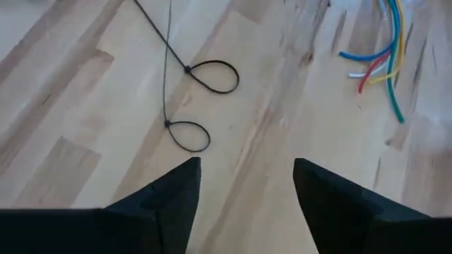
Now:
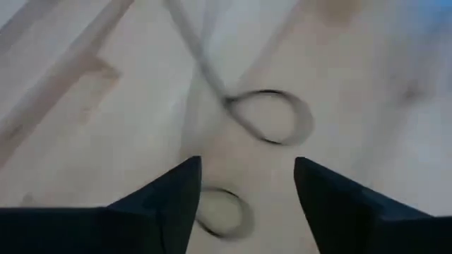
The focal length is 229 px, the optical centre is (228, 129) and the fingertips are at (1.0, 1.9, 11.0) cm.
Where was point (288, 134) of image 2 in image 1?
[229, 87]
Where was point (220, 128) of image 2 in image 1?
[185, 86]
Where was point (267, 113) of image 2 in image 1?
[214, 75]
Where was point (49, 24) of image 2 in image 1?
[61, 27]
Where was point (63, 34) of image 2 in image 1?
[72, 33]
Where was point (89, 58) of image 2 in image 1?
[91, 49]
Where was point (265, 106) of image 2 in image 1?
[212, 70]
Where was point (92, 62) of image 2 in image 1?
[94, 51]
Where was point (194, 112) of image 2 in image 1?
[167, 77]
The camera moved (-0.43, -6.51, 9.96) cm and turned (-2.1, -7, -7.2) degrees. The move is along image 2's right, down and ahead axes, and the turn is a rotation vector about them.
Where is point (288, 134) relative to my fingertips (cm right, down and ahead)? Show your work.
Same point in image 1: (229, 87)
Lens distortion: small
Corrected for the turn = (229, 87) rotated by (2.1, 7, 7.2) degrees = (263, 80)
Parallax in y = 80 − 134 = -54 px
Pixels from centre = 80 − 129 = -49 px
Depth = (focal length × move down − pixels from centre × move ahead) ÷ parallax = (229 × (-6.51) − (-49) × 9.96) ÷ (-54) = (-1490.79 − (-488.04)) ÷ (-54) = -1002.75 ÷ (-54) = 18.6 cm
Right of the camera = (x − centre x) × depth ÷ focal length = (288 − 228) × 18.6 ÷ 229 = 4.9 cm
Down from the camera = (y − centre y) × depth ÷ focal length = (134 − 129) × 18.6 ÷ 229 = 0.4 cm
Offset = (right, down, depth) − fingertips = (4.9, 0.4, 18.6) − (1.0, 1.9, 11.0) = (3.9, -1.5, 7.6) cm
Would the fingertips close on that exact spot? no
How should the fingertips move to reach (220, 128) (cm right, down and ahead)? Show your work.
Same point in image 1: (185, 86)
Lens distortion: small
Corrected for the turn = (185, 86) rotated by (2.1, 7, 7.2) degrees = (219, 75)
Parallax in y = 75 − 128 = -53 px
Pixels from centre = 75 − 129 = -54 px
Depth = (focal length × move down − pixels from centre × move ahead) ÷ parallax = (229 × (-6.51) − (-54) × 9.96) ÷ (-53) = (-1490.79 − (-537.84)) ÷ (-53) = -952.95 ÷ (-53) = 18.0 cm
Right of the camera = (x − centre x) × depth ÷ focal length = (220 − 228) × 18.0 ÷ 229 = -0.6 cm
Down from the camera = (y − centre y) × depth ÷ focal length = (128 − 129) × 18.0 ÷ 229 = -0.1 cm
Offset = (right, down, depth) − fingertips = (-0.6, -0.1, 18.0) − (1.0, 1.9, 11.0) = (-1.6, -2.0, 7.0) cm
Would the fingertips close on that exact spot? no
